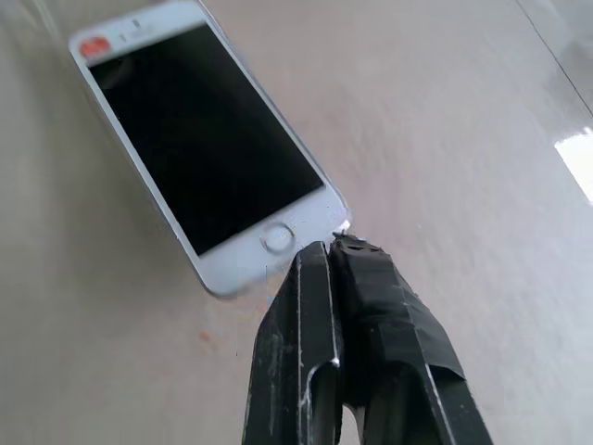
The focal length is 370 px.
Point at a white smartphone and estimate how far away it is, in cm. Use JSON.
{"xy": [244, 195], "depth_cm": 12.5}
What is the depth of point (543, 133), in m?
0.164
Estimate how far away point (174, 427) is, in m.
0.111
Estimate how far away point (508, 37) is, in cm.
17.7
